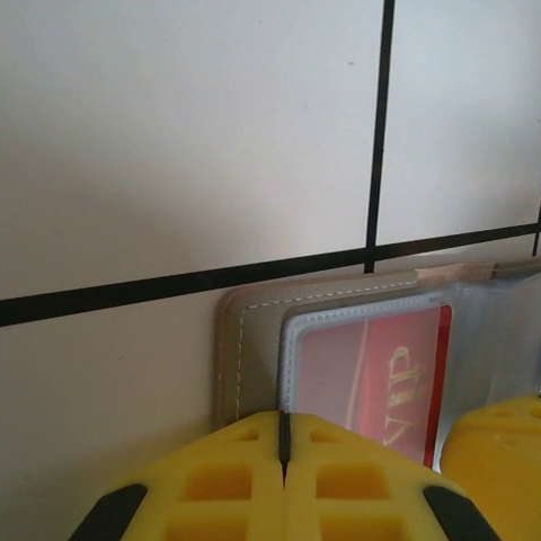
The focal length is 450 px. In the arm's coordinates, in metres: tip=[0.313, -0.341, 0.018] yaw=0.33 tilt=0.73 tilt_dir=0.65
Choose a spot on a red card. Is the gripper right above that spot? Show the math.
Red card: at (371, 366)
Where the gripper would land: (261, 419)
Gap right in the image: about 0.029 m
Gap up in the image: about 0.006 m
Image right, in the arm's axes = (cos(yaw), sin(yaw)) = (cos(0.33), sin(0.33)) = (0.946, 0.324)
Image up, in the arm's axes = (-sin(yaw), cos(yaw)) = (-0.324, 0.946)
Move = gap right * image right + gap up * image up = 0.029 * (0.946, 0.324) + 0.006 * (-0.324, 0.946) = (0.025, 0.015) m
New position = tip + move = (0.313, -0.341) + (0.025, 0.015) = (0.338, -0.326) m
Distance to move = sqrt(0.025^2 + 0.015^2) = 0.029 m
Lined up (within 0.02 m)? 0.029 >= 0.02, so no
